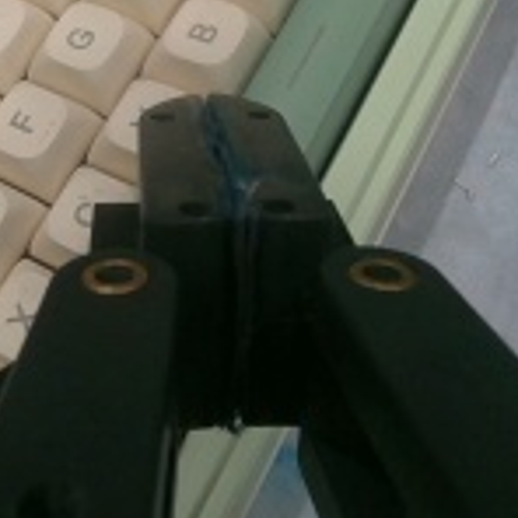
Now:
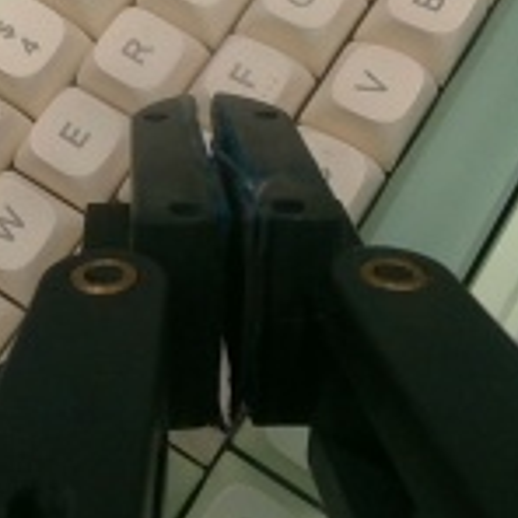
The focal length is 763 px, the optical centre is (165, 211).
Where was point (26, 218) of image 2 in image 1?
out of view
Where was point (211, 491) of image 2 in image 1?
out of view
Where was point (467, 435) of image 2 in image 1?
on the gripper
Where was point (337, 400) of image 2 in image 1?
on the gripper
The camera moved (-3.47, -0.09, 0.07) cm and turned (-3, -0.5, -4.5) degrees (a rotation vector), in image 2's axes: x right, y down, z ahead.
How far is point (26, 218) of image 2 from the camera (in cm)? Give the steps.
Same point in image 1: out of view, so can't triangulate
Depth ≈ 12.4 cm
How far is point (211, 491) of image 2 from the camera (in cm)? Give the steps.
Same point in image 1: out of view, so can't triangulate
Depth ≈ 10.9 cm
